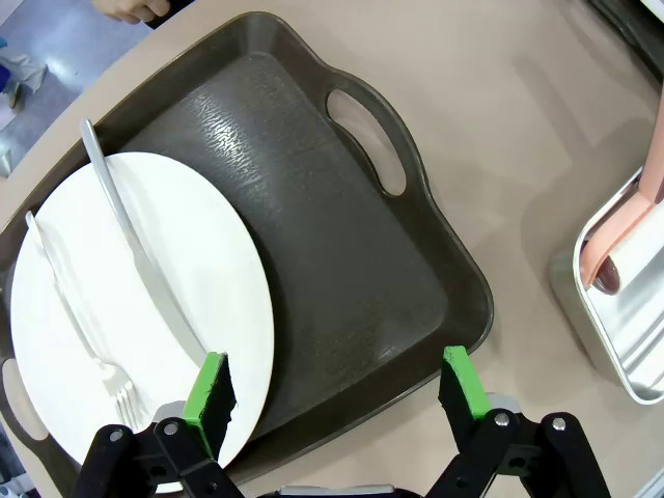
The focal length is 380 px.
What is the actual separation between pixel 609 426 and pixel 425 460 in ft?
0.478

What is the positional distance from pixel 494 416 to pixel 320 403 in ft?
0.528

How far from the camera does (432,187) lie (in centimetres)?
24.1

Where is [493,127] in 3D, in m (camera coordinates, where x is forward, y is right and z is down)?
(0.241, 0.115, -0.091)

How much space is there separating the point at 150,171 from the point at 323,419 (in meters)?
0.203

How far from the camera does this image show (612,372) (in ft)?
0.582

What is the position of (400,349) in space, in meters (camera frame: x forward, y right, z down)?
(0.232, 0.044, 0.060)

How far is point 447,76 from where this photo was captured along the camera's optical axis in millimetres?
249

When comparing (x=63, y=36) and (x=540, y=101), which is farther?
(x=63, y=36)

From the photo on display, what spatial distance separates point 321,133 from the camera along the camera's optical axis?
0.835ft

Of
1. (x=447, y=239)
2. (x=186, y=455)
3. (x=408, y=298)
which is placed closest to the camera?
(x=186, y=455)

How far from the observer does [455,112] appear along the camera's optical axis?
0.804ft

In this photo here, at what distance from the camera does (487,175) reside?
0.780 ft

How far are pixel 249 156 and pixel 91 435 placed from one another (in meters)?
0.253

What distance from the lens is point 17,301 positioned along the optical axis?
248mm

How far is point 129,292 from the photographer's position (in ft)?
0.800

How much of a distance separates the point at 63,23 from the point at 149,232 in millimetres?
1809

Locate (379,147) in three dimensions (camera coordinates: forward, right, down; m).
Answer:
(0.248, 0.033, -0.073)

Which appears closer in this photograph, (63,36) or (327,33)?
(327,33)

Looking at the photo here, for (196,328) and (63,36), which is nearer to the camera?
(196,328)

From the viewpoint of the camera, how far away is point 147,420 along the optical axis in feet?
0.772

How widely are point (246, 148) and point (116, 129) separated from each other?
114mm

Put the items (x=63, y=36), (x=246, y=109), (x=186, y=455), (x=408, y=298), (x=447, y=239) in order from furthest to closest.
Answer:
(x=63, y=36), (x=246, y=109), (x=408, y=298), (x=447, y=239), (x=186, y=455)
